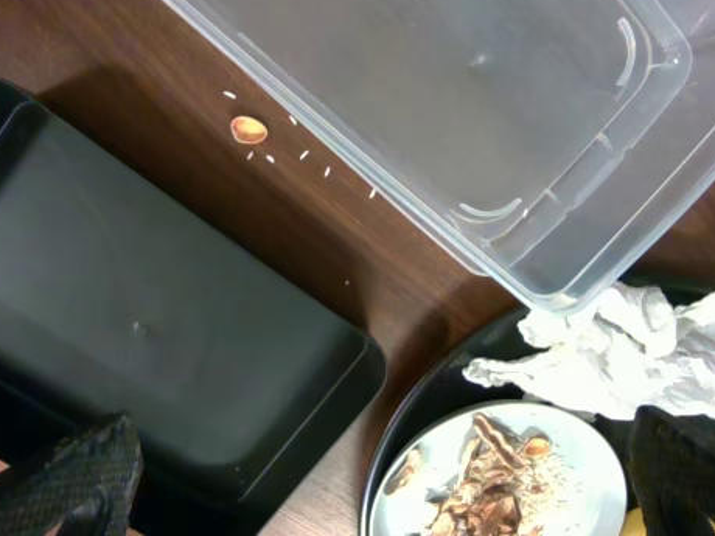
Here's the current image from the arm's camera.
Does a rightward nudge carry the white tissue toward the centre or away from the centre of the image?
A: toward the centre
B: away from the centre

B: away from the centre

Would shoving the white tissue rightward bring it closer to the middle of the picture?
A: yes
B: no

B: no

